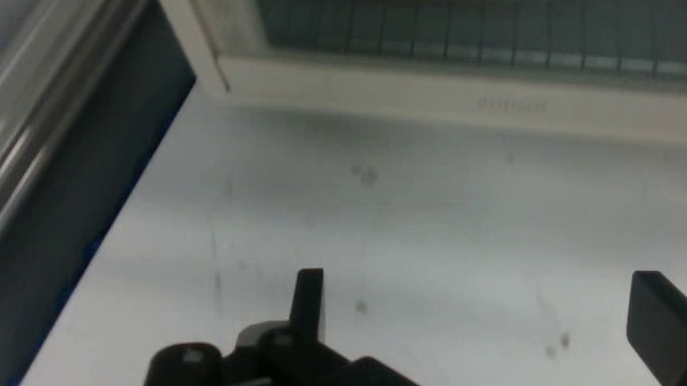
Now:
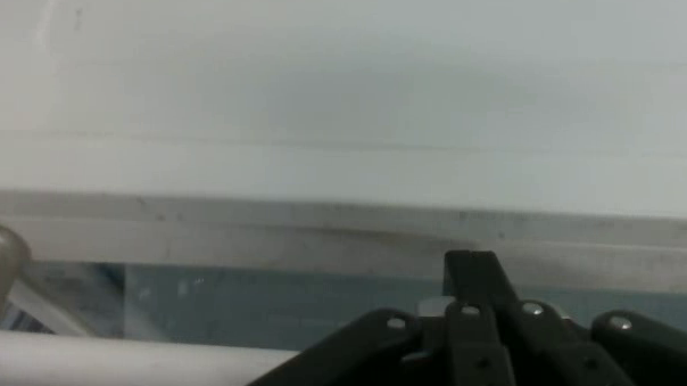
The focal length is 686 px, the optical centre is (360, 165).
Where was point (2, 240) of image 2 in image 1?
out of view
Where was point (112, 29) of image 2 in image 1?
out of view
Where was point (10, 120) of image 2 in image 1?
out of view
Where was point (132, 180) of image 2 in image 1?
out of view
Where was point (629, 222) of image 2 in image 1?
out of view
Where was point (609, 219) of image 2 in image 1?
out of view
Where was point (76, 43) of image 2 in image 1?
out of view
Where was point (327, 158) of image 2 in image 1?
out of view
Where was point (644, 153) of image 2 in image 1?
out of view
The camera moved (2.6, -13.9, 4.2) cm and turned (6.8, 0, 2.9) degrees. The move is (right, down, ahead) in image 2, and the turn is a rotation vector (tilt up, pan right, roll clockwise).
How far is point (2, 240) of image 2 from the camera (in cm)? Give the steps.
Match in image 1: out of view, so can't triangulate
Depth by eye ≈ 23.0 cm
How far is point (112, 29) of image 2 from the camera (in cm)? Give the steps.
Match in image 1: out of view, so can't triangulate
Depth by eye ≈ 24.2 cm
